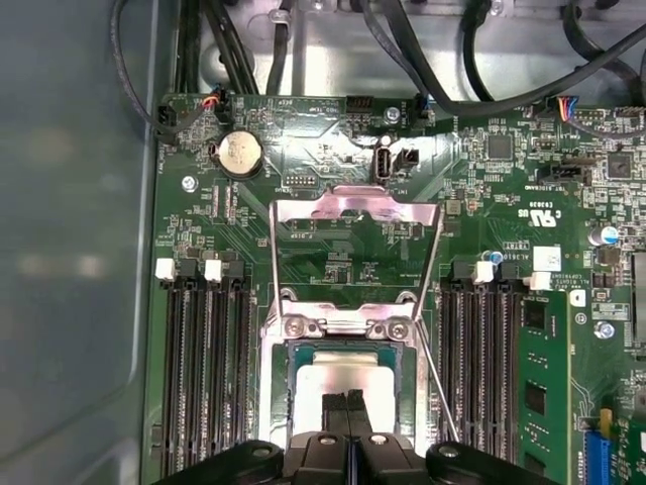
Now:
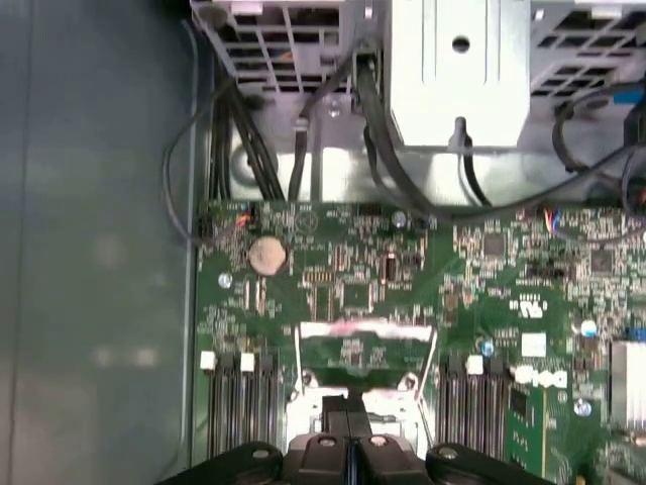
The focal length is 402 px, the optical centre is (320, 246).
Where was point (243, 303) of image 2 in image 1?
[211, 211]
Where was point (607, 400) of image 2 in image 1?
[631, 322]
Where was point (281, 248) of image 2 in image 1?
[256, 143]
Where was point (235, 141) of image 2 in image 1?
[206, 40]
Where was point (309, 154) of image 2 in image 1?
[290, 54]
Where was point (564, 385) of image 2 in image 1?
[583, 304]
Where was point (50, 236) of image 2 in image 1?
out of view
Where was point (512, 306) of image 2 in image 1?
[521, 214]
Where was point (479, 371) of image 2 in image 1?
[489, 278]
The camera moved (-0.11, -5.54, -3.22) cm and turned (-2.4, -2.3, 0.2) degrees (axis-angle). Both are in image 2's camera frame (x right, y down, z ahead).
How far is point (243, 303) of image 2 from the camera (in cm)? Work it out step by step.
Same point in image 1: (211, 211)
Lens distortion: small
Without the rotation = (211, 211) rotated by (2.4, 2.3, -0.2) degrees = (228, 195)
Shift in y = 195 − 303 = -108 px
Pixels from centre = 195 − 246 = -51 px
Depth = (focal length × move down − pixels from centre × move ahead) ÷ shift = (402 × (-5.54) − (-51) × (-3.22)) ÷ (-108) = (-2227.08 − 164.22) ÷ (-108) = -2391.3 ÷ (-108) = 22.1 cm
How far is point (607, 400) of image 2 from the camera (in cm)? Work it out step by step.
Same point in image 1: (631, 322)
Lens distortion: small
Without the rotation = (631, 322) rotated by (2.4, 2.3, -0.2) degrees = (656, 306)
Shift in y = 306 − 400 = -94 px
Pixels from centre = 306 − 246 = 60 px
Depth = (focal length × move down − pixels from centre × move ahead) ÷ shift = (402 × (-5.54) − 60 × (-3.22)) ÷ (-94) = (-2227.08 − (-193.2)) ÷ (-94) = -2033.88 ÷ (-94) = 21.6 cm
